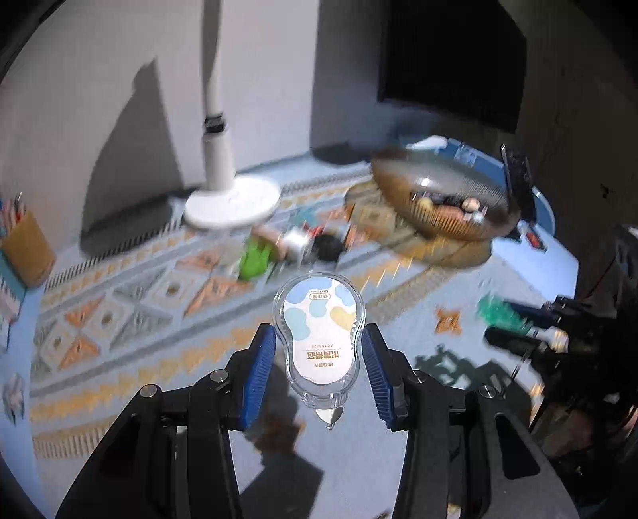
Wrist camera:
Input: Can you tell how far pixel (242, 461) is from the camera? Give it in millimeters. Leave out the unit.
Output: 135
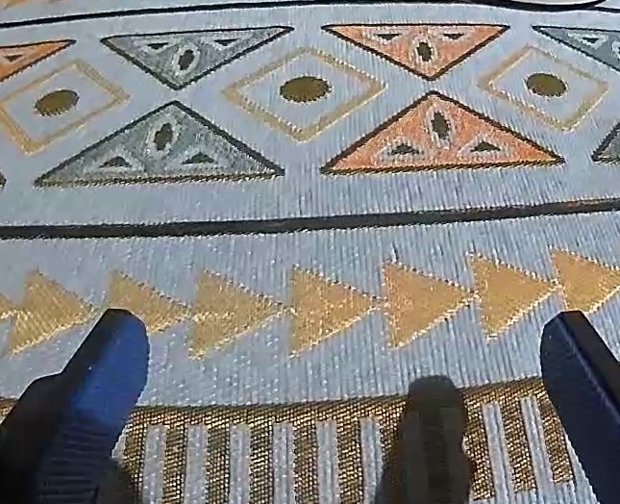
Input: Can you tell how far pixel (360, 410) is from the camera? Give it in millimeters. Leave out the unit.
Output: 146
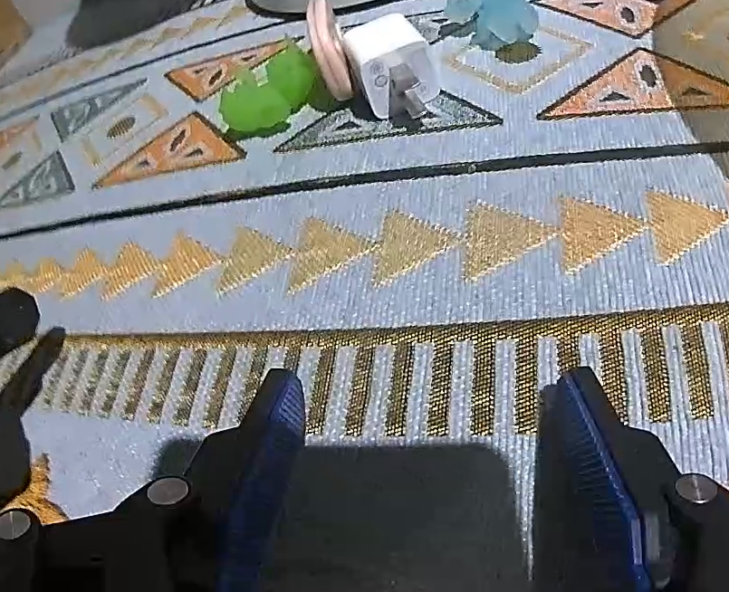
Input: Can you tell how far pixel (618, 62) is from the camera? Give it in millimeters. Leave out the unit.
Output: 184
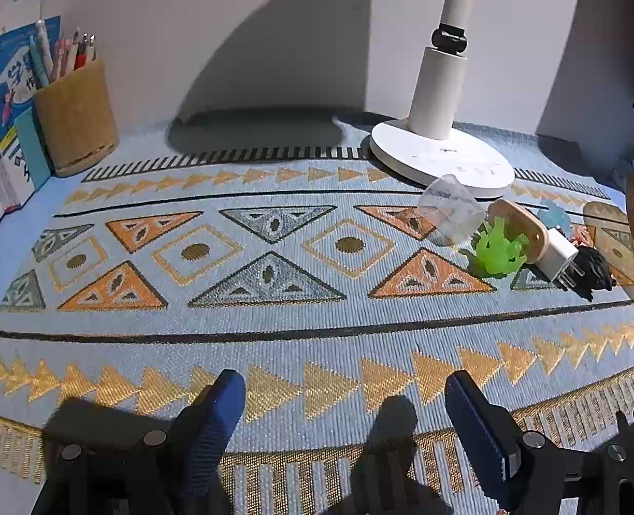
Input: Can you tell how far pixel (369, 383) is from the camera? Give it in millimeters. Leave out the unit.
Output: 135
